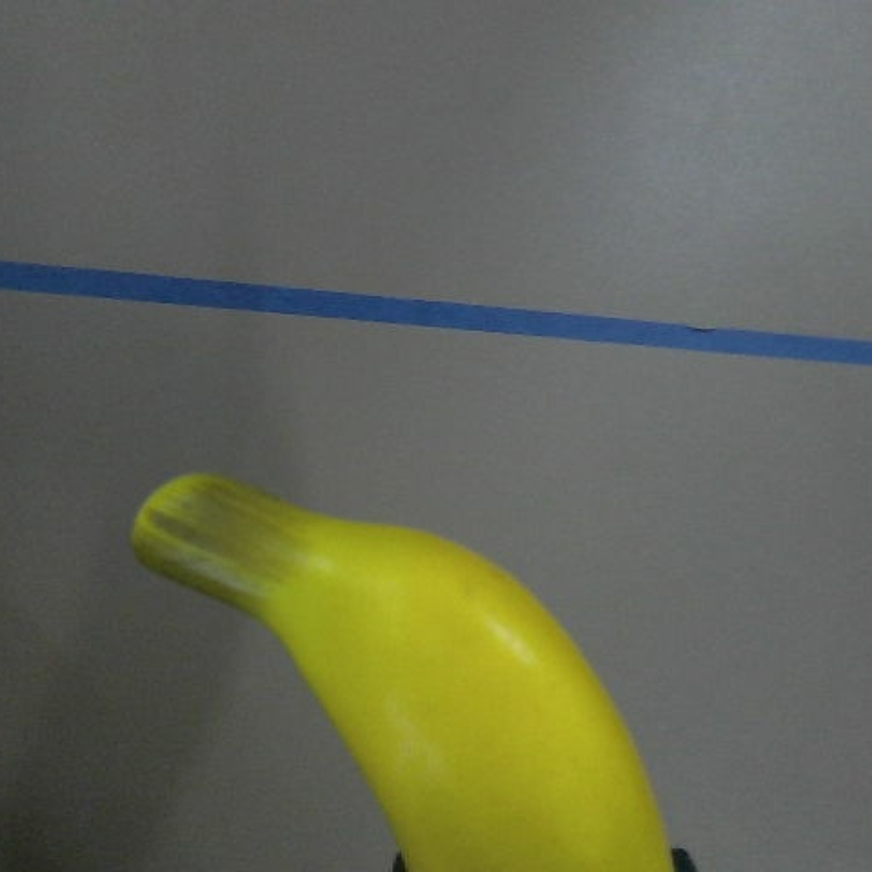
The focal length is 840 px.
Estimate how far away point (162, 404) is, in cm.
30.0
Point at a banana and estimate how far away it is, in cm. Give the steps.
Location: (480, 727)
Opposite edges: (344, 740), (521, 587)
Span in the image = sqrt((521 - 344)^2 + (740 - 587)^2) = 234 px
Actual span ≈ 3.9 cm
Distance from the camera = focal length * actual span / span in the image = 840 * 3.9 / 234 = 14.0 cm
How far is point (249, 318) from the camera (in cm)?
30.7
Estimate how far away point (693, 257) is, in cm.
33.3
